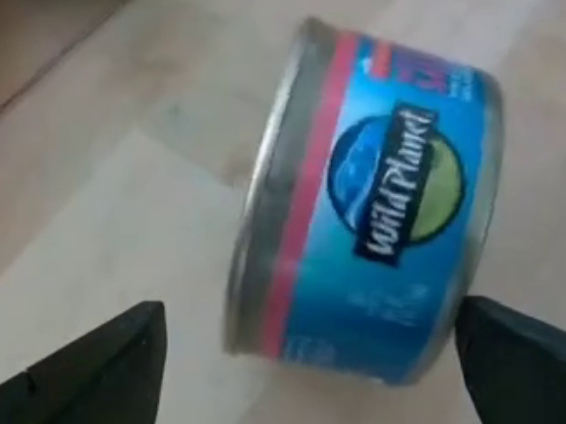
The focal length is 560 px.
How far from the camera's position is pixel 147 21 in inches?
8.64

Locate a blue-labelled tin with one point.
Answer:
(371, 213)

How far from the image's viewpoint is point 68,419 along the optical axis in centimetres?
6.4

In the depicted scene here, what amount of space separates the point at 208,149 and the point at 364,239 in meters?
0.11

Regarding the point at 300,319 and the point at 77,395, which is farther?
the point at 300,319

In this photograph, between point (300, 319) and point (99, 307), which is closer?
point (300, 319)

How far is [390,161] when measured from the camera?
98mm

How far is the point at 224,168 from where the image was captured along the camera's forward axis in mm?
193

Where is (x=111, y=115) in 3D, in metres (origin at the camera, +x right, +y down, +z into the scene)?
(-0.063, -0.036, 0.204)

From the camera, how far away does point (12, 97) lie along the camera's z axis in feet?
0.69

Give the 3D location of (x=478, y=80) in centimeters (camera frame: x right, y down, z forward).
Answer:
(3.8, -2.6, 11.1)

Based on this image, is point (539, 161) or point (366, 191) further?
point (539, 161)

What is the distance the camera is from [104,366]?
0.246 ft

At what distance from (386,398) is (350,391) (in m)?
0.01

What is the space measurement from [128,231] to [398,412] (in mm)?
102

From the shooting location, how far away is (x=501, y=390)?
9.2 centimetres

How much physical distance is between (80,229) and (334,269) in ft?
0.39

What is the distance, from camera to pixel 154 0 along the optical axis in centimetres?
22.3
